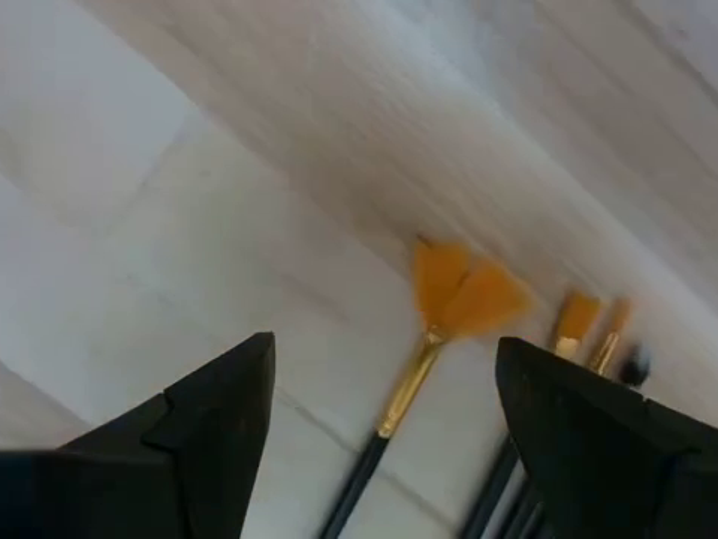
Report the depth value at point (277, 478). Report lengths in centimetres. 13.6 centimetres
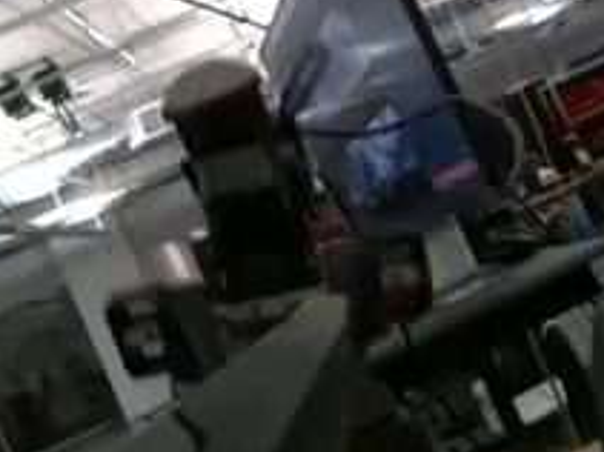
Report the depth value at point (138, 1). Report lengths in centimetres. 481.4 centimetres
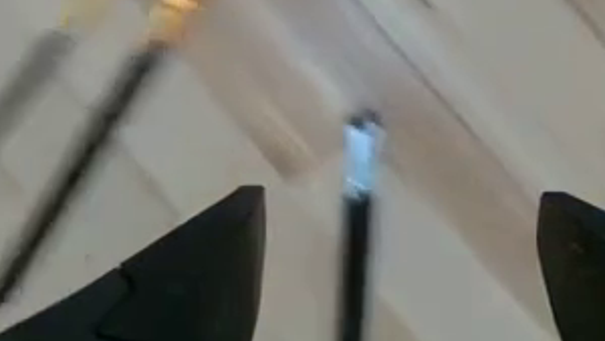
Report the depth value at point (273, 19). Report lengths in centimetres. 29.4 centimetres
